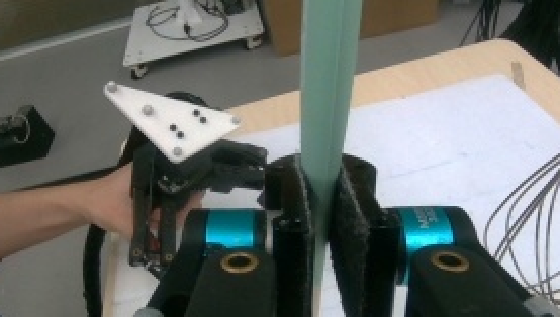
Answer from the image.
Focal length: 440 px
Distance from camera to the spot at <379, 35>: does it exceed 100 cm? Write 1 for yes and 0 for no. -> 1
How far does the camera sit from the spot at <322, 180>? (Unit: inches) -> 3.8 in
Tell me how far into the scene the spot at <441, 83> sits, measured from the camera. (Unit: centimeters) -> 61.1 cm
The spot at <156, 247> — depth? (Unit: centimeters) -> 32.1 cm
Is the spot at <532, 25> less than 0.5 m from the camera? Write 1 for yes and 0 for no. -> 0
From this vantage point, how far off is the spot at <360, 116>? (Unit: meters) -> 0.563 m
